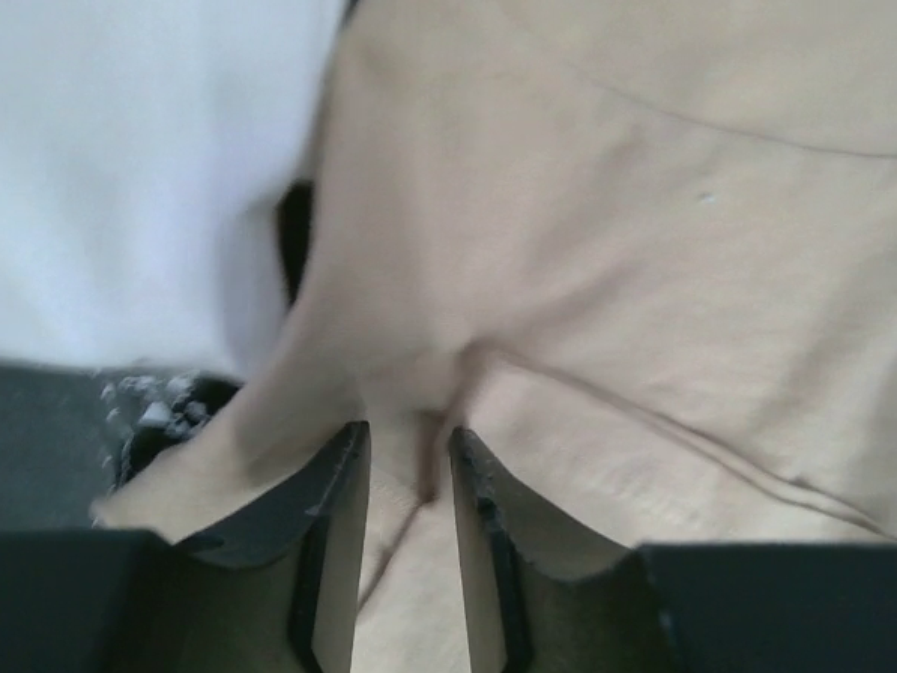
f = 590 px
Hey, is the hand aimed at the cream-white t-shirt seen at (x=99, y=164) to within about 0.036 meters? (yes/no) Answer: no
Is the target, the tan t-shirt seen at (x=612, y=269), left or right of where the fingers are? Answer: My answer: right.
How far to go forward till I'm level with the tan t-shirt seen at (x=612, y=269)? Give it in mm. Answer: Approx. 36 millimeters.
